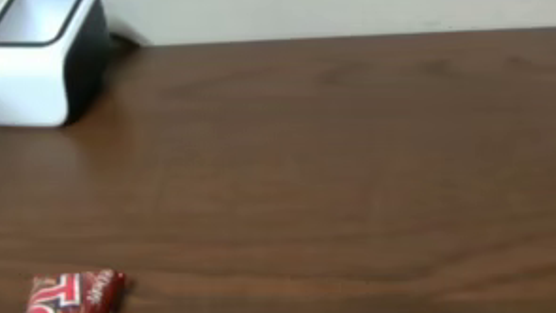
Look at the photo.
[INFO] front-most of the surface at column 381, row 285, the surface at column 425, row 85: the surface at column 381, row 285
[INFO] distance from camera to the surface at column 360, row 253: 0.345 meters
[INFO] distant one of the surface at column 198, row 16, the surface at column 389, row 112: the surface at column 198, row 16
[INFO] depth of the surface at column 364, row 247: 0.347 meters
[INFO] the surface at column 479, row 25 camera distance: 0.584 meters
